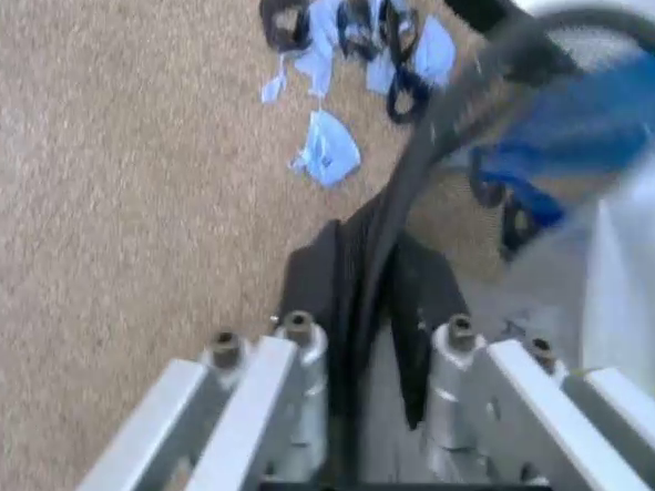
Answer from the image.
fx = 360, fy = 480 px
### Compared to the surface at column 13, row 289, how much farther from the lens is the surface at column 395, row 109 in centimetres? Format: JSON
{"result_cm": 9.8}

### Looking at this photo, what's the depth of the surface at column 157, row 227 in centimetres? Format: JSON
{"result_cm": 33.9}

### camera to the surface at column 327, row 62 distance pls
(Unit: centimetres) Format: JSON
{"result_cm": 38.9}

### How far into the scene is the surface at column 124, row 368, counting from the camera in centimetres? Format: JSON
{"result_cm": 32.4}

### Report the depth value at the surface at column 44, row 403. (Unit: centimetres) Format: JSON
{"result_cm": 30.6}

### Are the camera and the surface at column 217, row 131 more than 20 cm apart? Format: JSON
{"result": true}

